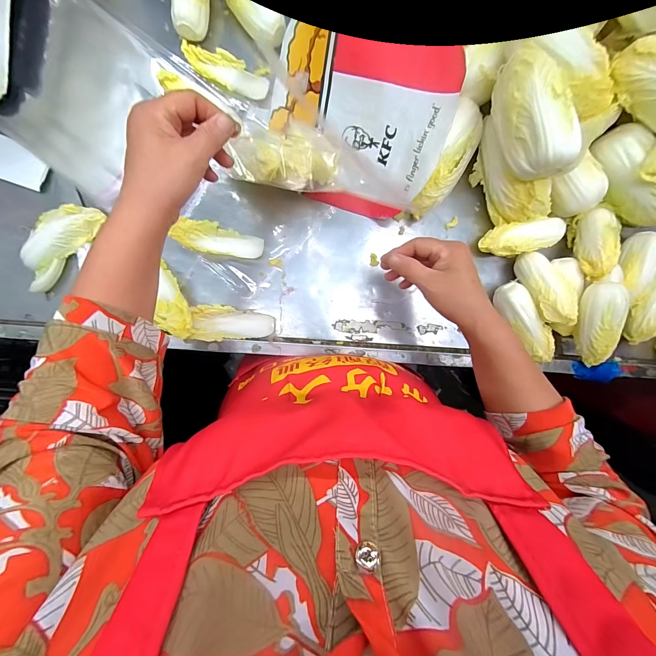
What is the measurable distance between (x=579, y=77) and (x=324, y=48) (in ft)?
1.020

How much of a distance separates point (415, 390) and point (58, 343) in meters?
0.322

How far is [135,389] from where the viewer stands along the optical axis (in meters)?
0.267

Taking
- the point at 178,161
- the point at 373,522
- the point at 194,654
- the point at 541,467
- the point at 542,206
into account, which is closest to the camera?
the point at 194,654

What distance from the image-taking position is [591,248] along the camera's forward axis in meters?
0.425

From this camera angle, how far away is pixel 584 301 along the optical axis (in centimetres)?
42.6

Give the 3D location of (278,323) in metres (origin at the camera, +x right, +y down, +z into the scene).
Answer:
(-0.074, -0.007, 0.461)

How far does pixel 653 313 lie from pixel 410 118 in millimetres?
446

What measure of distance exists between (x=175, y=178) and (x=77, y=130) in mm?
409

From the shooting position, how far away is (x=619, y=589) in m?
0.151

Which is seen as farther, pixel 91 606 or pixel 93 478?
pixel 93 478

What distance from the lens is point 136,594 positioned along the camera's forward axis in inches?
5.56

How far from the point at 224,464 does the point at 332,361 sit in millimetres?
179

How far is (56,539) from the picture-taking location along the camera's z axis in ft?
0.568

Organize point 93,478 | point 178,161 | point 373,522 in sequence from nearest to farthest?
point 373,522, point 93,478, point 178,161

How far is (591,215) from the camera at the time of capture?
1.444 ft

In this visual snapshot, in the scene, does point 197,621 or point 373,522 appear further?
point 373,522

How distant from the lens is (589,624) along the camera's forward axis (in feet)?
0.429

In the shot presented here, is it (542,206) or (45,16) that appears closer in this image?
(542,206)

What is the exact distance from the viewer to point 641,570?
186 mm

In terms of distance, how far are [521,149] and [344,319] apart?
0.996 feet

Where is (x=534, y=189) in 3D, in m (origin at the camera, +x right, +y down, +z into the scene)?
(0.272, -0.182, 0.405)

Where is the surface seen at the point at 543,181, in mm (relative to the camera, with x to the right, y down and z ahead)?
(280, -191, 400)
